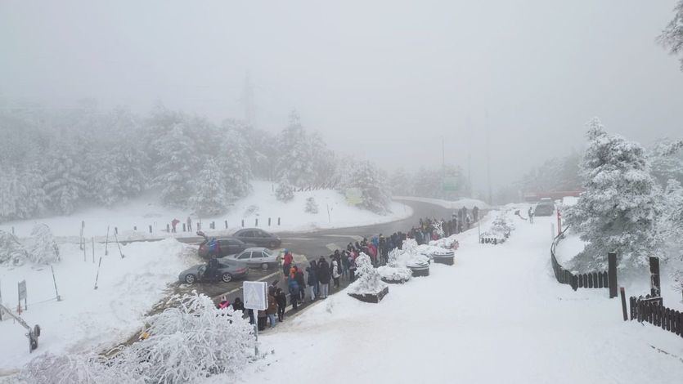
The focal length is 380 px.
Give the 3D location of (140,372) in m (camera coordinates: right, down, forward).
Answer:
(-3.64, 3.26, 6.91)

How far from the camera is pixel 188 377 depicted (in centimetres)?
690

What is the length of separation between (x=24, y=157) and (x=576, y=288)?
5606cm

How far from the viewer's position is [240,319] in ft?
26.3

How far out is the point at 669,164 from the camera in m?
47.8

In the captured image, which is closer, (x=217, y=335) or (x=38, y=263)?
(x=217, y=335)

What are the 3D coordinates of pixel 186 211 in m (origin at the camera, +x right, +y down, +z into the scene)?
(-18.73, 2.33, 46.25)

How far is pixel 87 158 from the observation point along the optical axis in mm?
45469

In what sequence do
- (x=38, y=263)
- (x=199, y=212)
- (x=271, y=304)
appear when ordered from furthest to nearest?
(x=199, y=212), (x=38, y=263), (x=271, y=304)

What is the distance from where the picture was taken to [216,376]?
738 centimetres

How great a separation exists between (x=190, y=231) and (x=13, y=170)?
72.8 ft

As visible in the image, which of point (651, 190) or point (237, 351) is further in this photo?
point (651, 190)

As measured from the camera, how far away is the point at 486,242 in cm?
2314

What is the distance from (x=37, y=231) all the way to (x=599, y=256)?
24456 mm

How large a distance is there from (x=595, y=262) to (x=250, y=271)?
50.3ft

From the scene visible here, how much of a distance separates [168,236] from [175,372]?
99.9 feet

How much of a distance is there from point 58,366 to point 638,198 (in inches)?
585

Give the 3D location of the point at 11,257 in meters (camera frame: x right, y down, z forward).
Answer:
(-16.21, 3.24, 18.78)

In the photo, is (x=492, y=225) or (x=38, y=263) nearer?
(x=38, y=263)

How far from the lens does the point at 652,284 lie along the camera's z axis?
9820 millimetres

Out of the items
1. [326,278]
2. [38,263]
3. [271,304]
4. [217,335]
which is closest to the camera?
[217,335]

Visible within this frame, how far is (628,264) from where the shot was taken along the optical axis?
12.0 meters

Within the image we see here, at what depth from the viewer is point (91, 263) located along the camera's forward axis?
1945 cm
